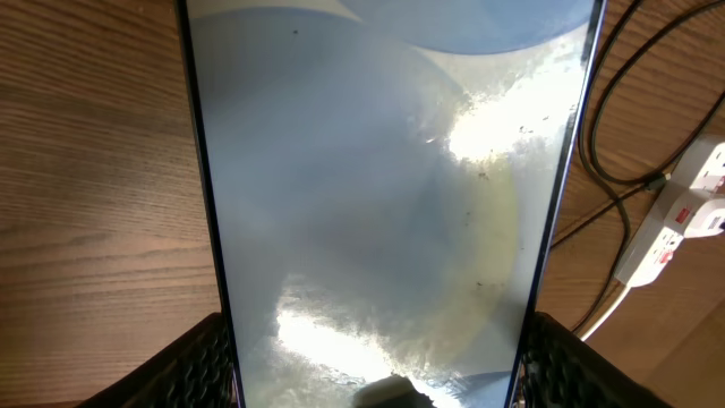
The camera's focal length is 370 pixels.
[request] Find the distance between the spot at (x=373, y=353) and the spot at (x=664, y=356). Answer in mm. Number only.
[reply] 926
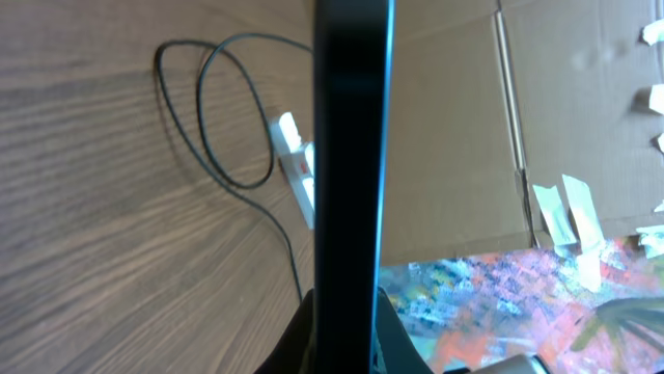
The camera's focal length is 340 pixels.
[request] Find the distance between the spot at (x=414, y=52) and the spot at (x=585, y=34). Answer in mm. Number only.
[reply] 368
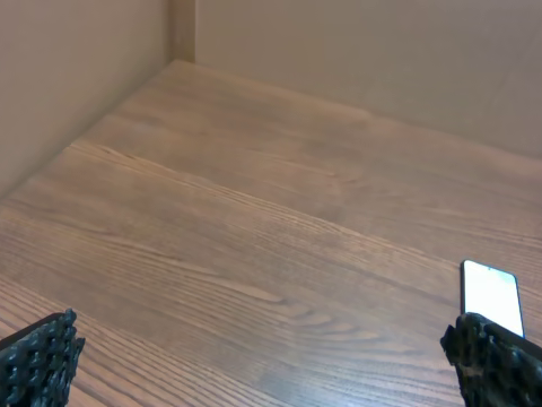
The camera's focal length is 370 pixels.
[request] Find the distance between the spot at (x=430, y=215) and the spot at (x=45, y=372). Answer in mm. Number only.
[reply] 643
